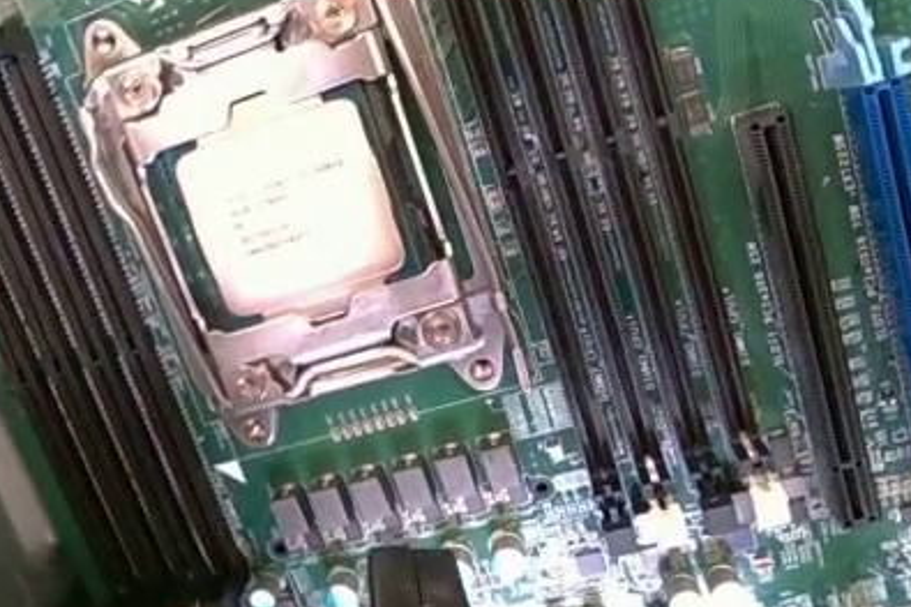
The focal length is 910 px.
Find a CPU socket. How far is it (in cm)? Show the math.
Position in the image: (284, 165)
Endpoints: (144, 260), (461, 138)
Apparent size = sqrt((461 - 144)**2 + (260 - 138)**2) = 340 px
Real size ~ 7.6 cm
Depth = focal length * real size / apparent size = 910 * 7.6 / 340 = 20.3 cm
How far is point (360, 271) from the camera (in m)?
0.196
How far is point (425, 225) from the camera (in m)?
0.193
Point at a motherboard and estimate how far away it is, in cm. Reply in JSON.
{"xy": [540, 171], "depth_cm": 18.7}
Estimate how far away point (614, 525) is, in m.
0.192
